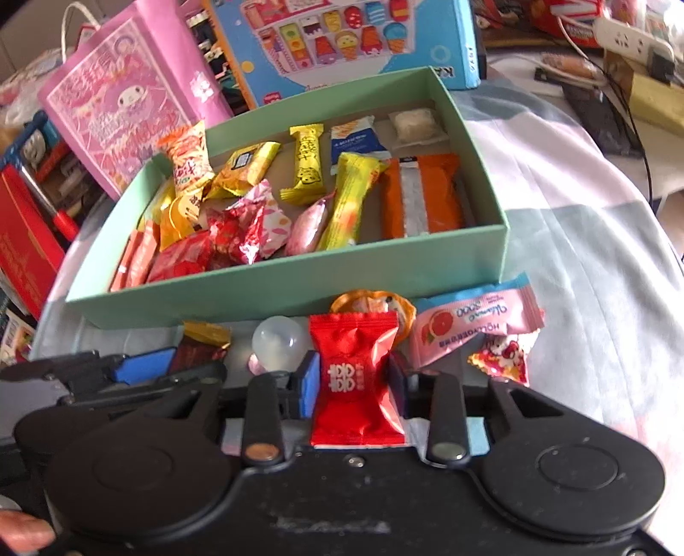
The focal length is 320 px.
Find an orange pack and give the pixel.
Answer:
(421, 195)

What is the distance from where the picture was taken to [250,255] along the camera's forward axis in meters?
0.209

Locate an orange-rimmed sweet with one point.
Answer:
[372,304]

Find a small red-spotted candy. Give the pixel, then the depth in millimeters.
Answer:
[502,357], 142 millimeters

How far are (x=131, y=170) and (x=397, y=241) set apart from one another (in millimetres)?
451

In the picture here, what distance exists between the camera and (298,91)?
395mm

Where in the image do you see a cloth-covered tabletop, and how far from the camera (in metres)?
(599, 240), 0.173 metres

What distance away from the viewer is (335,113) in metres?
0.313

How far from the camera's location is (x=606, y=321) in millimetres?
144

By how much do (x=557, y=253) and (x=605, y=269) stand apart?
37 mm

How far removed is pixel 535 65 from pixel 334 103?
0.402 m

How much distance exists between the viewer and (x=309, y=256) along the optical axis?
0.501ft

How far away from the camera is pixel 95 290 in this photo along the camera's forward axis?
0.860 feet

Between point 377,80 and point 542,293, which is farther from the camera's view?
point 377,80

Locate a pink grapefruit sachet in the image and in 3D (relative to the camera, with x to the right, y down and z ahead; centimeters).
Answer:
(475,327), at (5.9, 2.2, 14.5)

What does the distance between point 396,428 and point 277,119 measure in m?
0.330

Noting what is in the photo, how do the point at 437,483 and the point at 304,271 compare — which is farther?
the point at 304,271

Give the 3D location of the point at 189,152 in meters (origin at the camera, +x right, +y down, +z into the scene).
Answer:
(-0.185, -0.146, 0.302)

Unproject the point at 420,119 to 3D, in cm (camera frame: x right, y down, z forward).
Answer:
(6.2, -15.2, 26.6)

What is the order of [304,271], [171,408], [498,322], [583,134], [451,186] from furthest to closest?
[583,134], [451,186], [304,271], [498,322], [171,408]

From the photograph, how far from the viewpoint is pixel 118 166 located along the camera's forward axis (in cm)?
36.1

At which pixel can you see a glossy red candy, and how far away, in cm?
[357,381], 12.9 cm

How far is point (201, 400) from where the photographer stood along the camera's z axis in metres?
0.074
